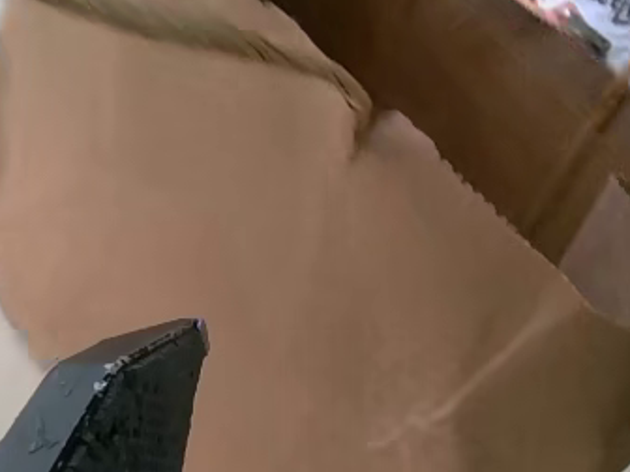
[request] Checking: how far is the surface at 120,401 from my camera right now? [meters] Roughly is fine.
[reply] 0.07 meters
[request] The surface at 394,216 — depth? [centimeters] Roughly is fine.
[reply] 13 centimeters
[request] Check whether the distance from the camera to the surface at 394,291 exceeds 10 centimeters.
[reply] yes
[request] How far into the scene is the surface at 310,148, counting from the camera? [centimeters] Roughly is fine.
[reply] 14 centimeters
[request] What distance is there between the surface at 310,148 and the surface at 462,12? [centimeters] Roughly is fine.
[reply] 9 centimeters
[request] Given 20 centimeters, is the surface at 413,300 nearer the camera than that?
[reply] yes
